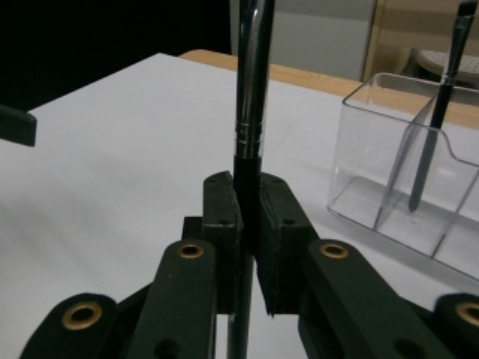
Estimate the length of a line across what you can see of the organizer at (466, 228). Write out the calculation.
True size ≈ 11.4 cm
Opposite edges: (423, 253), (454, 89)
Size in the image = sqrt((454 - 423)^2 + (253 - 89)^2) = 167 px
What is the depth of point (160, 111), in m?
0.450
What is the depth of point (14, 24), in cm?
96.1
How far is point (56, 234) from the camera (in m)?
0.291
